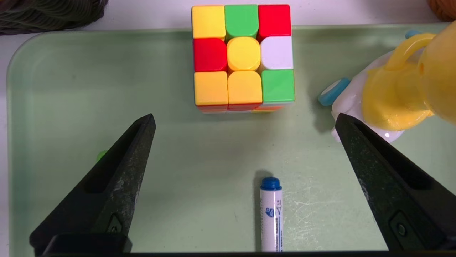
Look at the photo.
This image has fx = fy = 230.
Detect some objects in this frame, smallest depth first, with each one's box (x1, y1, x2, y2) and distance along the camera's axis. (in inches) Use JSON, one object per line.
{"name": "yellow and white toy", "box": [318, 22, 456, 142], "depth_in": 4.6}
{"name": "colorful puzzle cube", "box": [191, 5, 295, 114], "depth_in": 5.0}
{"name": "small green object", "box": [261, 69, 295, 104], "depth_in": 5.0}
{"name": "small green object", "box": [225, 5, 259, 40], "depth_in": 5.0}
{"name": "white and blue marker", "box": [260, 177, 283, 252], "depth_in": 6.4}
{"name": "light green tray", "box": [8, 24, 456, 257], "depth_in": 7.0}

